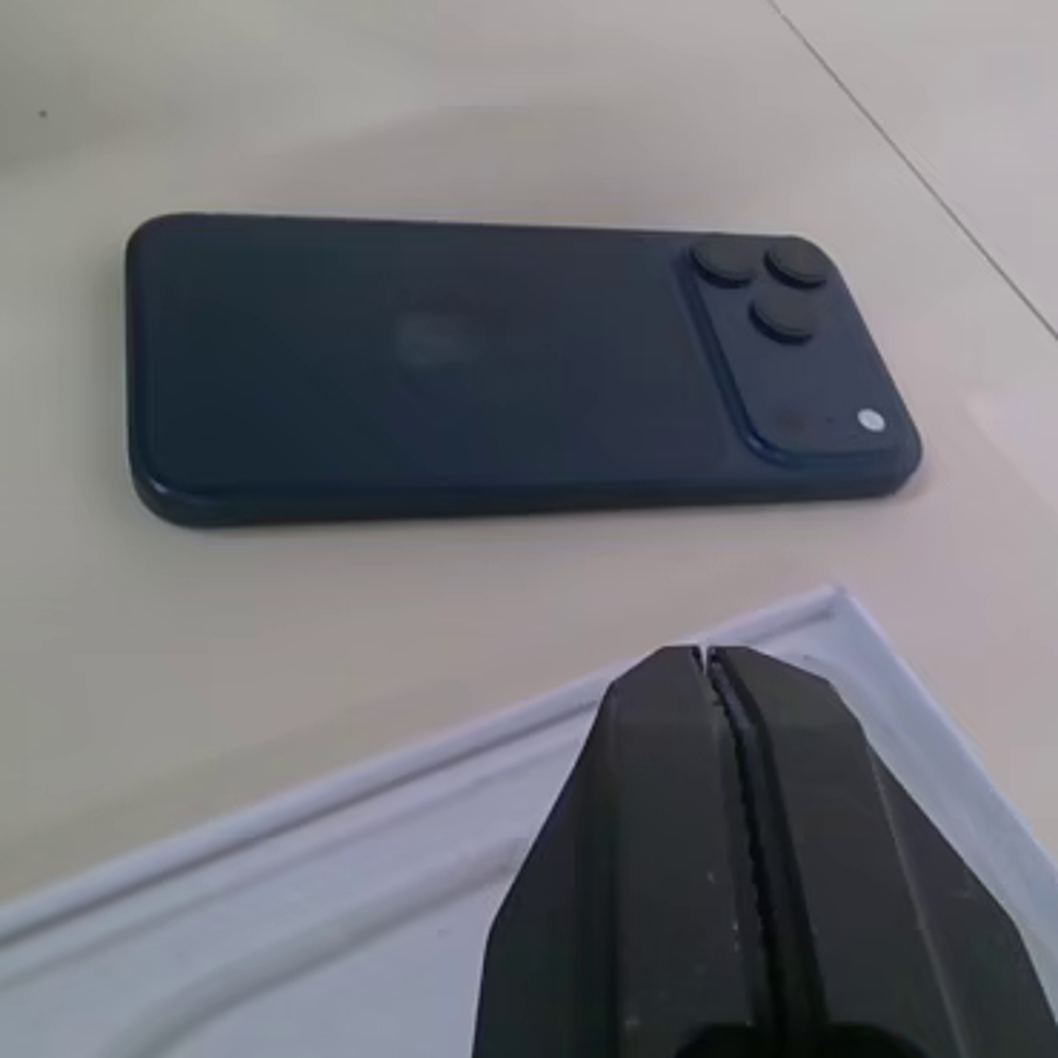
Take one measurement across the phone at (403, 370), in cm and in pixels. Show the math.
Real span ≈ 15.4 cm
Endpoints: (130, 370), (885, 370)
Span in pixels = 885 − 130 = 755 px
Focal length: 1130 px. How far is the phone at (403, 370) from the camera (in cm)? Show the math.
Depth = focal length × real span ÷ span in pixels = 1130 × 15.4 ÷ 755 = 23.0 cm
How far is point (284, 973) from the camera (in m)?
0.158
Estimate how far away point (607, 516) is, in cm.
22.1
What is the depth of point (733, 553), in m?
0.223
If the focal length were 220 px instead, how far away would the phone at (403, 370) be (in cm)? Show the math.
Depth = focal length × real span ÷ span in pixels = 220 × 15.4 ÷ 755 = 4.5 cm
